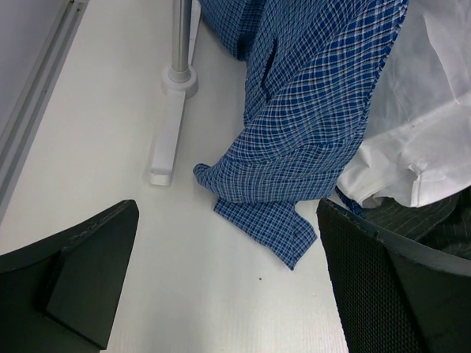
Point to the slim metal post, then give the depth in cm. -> (178, 24), 39.3 centimetres
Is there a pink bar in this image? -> No.
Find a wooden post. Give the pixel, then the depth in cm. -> Wooden post not found.
